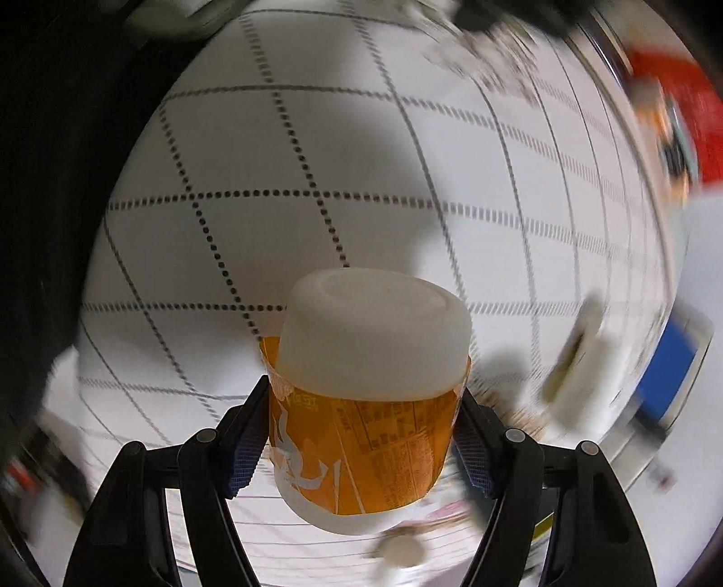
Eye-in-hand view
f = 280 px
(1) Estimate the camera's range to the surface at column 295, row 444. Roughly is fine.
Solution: About 8 cm
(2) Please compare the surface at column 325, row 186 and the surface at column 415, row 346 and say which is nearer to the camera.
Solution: The surface at column 415, row 346
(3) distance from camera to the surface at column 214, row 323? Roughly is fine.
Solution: About 13 cm
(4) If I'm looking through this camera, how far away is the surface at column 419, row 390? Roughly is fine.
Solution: About 7 cm
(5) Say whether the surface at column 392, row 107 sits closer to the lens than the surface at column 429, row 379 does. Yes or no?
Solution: No
